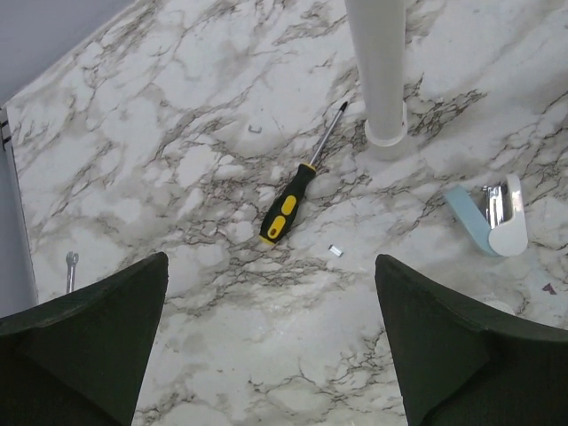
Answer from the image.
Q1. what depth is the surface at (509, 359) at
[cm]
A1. Approximately 6.1 cm

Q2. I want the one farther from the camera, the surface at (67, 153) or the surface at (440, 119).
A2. The surface at (67, 153)

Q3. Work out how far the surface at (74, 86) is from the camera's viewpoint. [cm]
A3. Approximately 47.6 cm

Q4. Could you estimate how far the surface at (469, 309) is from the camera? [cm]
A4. Approximately 8.6 cm

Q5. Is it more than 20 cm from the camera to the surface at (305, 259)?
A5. Yes

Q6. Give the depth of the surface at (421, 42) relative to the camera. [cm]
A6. Approximately 32.9 cm

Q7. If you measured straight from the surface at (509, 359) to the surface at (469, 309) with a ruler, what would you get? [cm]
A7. Approximately 2.6 cm

